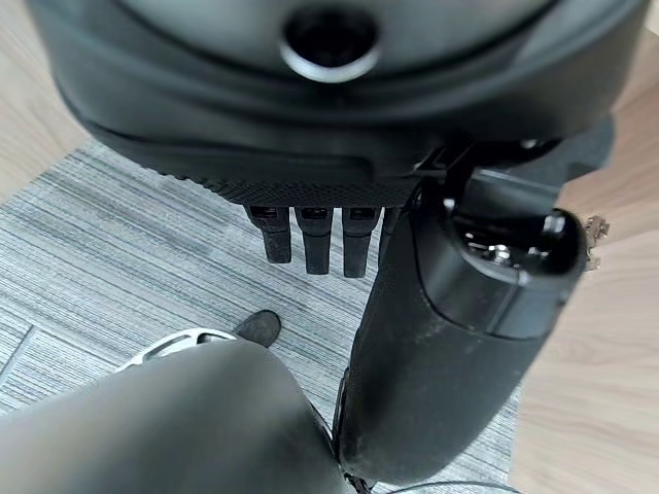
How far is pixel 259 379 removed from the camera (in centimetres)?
10.0

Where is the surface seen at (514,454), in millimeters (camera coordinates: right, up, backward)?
(298, -345, -554)

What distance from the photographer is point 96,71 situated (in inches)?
1.82

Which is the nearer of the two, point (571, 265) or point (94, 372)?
point (571, 265)

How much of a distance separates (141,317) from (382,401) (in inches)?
23.34

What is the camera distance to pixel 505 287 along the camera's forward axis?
49mm

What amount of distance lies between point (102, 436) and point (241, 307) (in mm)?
519

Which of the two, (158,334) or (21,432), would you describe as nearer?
(21,432)

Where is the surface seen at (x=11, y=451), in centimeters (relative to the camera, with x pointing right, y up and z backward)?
(-6.6, -3.8, -6.1)

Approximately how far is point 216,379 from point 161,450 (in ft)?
0.08

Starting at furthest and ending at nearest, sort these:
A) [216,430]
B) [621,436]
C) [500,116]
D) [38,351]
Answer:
[38,351], [621,436], [216,430], [500,116]

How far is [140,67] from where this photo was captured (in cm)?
4.5

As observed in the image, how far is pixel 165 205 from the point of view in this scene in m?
0.58

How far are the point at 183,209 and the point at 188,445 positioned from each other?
1.932 ft

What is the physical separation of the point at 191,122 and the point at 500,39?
4.7 cm

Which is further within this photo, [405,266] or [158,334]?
[158,334]

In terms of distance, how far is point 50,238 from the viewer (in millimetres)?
541

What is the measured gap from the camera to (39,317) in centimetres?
51.7

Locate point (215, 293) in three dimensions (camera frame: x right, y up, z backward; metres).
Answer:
(-0.232, -0.063, -0.563)

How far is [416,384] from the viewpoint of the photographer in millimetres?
62

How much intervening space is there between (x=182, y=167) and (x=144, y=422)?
0.192 ft

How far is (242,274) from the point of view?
1.890ft

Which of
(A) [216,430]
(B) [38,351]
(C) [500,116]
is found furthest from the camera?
(B) [38,351]
